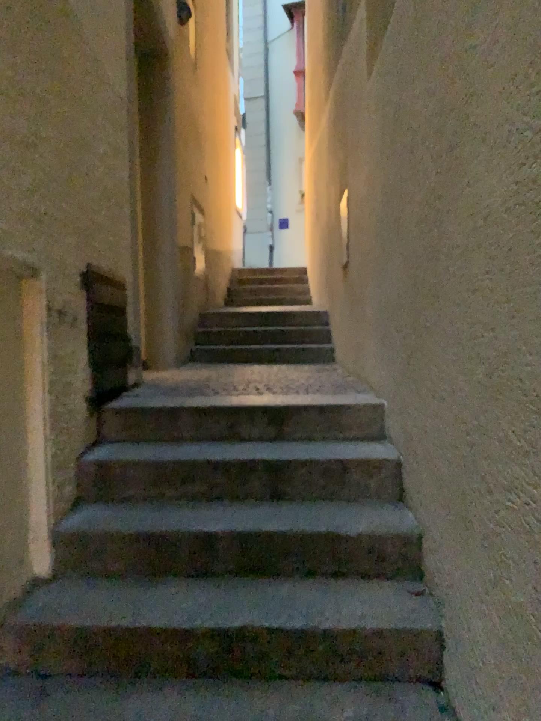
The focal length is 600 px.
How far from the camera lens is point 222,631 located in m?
1.81

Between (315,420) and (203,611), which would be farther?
(315,420)

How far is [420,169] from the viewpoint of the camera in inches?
80.2

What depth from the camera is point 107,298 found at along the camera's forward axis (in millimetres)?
2953

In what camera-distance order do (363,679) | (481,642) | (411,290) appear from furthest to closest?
(411,290) > (363,679) > (481,642)

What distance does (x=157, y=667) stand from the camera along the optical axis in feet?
5.93

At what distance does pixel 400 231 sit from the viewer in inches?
93.7

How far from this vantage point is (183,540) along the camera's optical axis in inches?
84.3

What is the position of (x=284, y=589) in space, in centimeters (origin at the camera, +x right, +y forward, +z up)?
(5, 203, -79)

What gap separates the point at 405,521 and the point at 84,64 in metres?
2.30

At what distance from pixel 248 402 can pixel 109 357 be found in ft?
2.36

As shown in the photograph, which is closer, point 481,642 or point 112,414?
point 481,642

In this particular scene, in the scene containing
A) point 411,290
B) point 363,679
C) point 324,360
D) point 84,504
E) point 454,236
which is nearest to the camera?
point 454,236

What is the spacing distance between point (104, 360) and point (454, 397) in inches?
71.6

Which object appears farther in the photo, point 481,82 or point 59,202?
point 59,202

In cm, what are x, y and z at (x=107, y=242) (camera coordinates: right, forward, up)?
(-81, 301, 55)

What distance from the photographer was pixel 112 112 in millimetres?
3012

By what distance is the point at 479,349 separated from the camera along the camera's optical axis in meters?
1.42

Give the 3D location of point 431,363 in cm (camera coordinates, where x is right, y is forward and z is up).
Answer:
(51, 191, -3)

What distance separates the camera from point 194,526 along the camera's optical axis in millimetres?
2162

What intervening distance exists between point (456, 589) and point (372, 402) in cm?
127

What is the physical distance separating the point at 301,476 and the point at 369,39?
7.22 feet

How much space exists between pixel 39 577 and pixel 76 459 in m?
0.51
